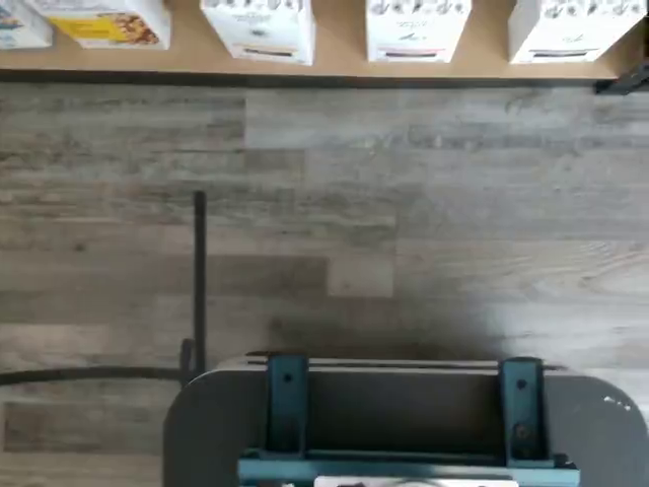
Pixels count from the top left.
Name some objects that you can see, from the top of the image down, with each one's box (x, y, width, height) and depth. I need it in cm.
- yellow and white box: [201, 0, 114, 65]; 78.7 cm
- white cardboard box: [509, 0, 138, 64]; 75.7 cm
- yellow and white box: [366, 0, 106, 63]; 77.0 cm

